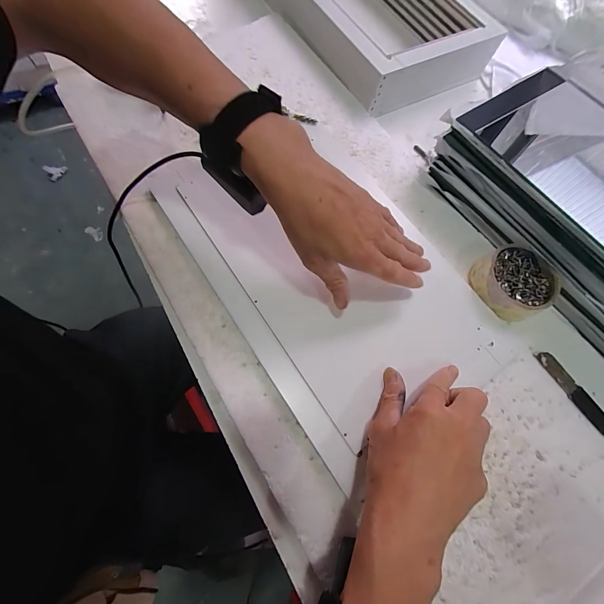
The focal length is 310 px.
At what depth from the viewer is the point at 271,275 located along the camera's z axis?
352 millimetres

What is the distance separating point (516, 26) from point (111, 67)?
2.400ft

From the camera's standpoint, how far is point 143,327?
0.55 meters

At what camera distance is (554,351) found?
0.36 m

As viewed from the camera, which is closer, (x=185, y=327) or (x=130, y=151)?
(x=185, y=327)

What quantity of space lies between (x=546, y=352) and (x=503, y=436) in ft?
0.38

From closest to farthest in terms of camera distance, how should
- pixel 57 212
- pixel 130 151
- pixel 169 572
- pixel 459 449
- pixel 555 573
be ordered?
pixel 459 449
pixel 555 573
pixel 130 151
pixel 169 572
pixel 57 212

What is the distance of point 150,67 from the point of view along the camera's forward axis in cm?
22.6

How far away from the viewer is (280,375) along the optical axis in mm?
323

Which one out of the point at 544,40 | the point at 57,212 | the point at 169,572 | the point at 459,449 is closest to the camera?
the point at 459,449

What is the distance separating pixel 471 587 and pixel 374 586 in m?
0.15

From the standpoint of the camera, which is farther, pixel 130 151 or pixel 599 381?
pixel 130 151

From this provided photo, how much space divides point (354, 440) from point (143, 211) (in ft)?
1.21

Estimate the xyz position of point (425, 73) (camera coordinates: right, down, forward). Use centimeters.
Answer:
(19.4, -35.7, 48.1)

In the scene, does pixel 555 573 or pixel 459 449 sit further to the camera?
pixel 555 573

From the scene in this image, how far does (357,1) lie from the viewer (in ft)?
2.17

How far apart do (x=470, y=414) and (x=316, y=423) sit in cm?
13.8

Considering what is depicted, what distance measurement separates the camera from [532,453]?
0.32 m

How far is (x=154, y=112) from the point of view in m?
0.45

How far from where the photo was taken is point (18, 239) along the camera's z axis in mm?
1296

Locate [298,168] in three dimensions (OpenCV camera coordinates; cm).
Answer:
(-0.2, -10.4, 24.0)

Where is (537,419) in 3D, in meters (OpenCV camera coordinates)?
(0.256, 0.128, 0.333)

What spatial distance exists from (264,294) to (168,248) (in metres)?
0.14
